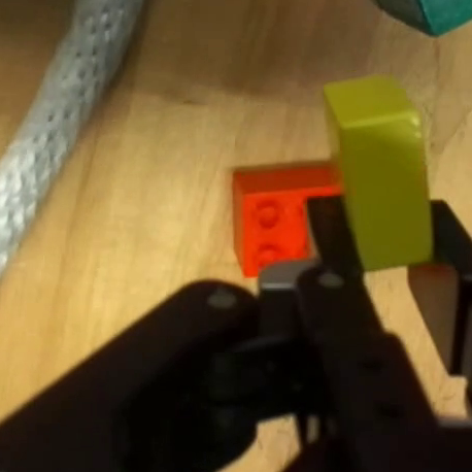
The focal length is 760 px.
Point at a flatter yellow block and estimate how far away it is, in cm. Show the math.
Position in the image: (376, 134)
Opposite edges: (368, 78), (392, 266)
Span in the image = √((392 − 368)² + (266 − 78)²) = 190 px
Actual span ≈ 3.9 cm
Distance = focal length × actual span ÷ span in the image = 760 × 3.9 ÷ 190 = 15.6 cm
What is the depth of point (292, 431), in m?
0.31
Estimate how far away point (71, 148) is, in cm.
23.9
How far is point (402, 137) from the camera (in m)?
0.15
